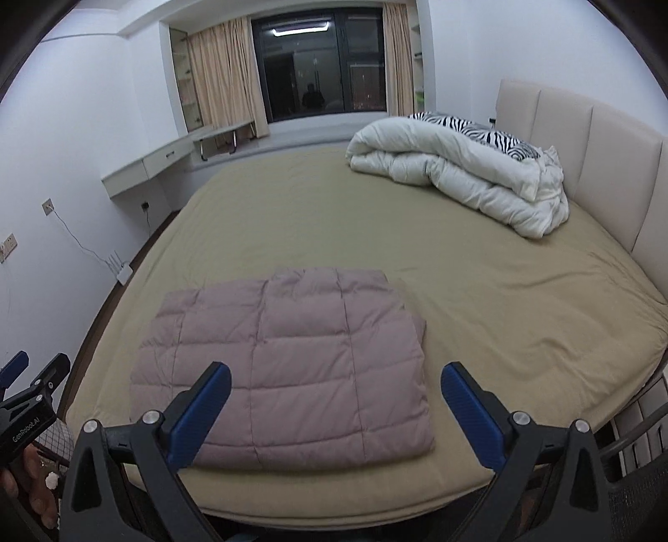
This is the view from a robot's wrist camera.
Roughly how far is point (264, 258) from point (447, 445) in the actual scene?
Approximately 0.580m
How far would I have to move to get from point (402, 502) to point (377, 107) in a straight line?
Approximately 3.543m
the camera and point (447, 445) less than 0.16m apart? True or false?
False
Checking: how far is point (459, 332) from my camera right now?
Approximately 0.426m
Which is nearer to us in this shot, point (377, 107) or point (402, 502)?
Point (402, 502)
What's the range from the camera to point (264, 258)?
Approximately 0.649m
